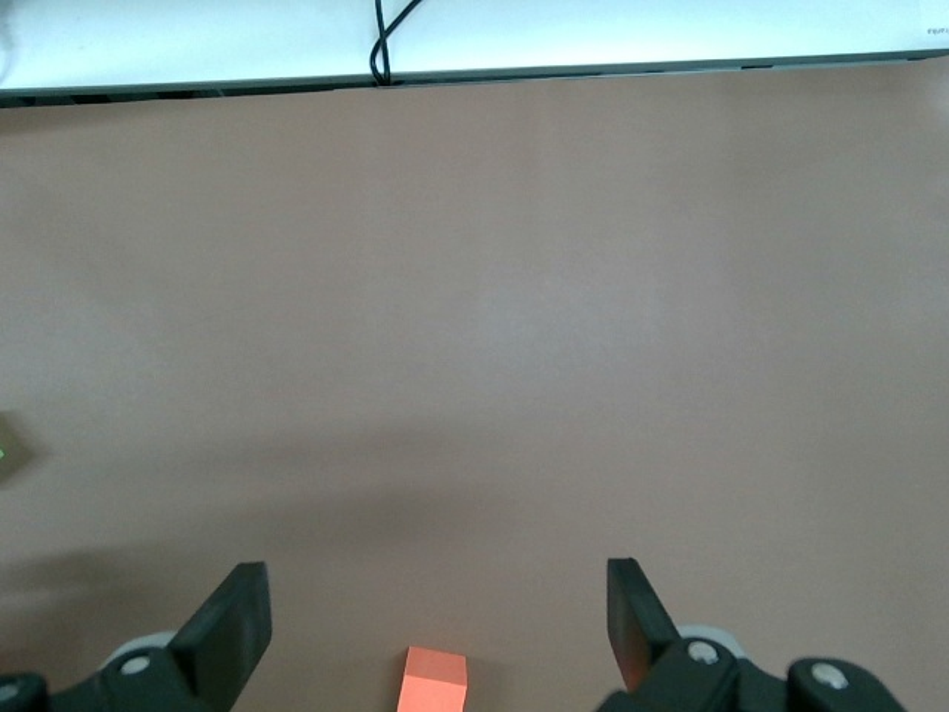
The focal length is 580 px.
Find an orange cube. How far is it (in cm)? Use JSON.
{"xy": [433, 681], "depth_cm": 55.9}
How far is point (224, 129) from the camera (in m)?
0.62
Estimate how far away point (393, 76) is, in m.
0.62
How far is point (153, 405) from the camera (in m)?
0.61
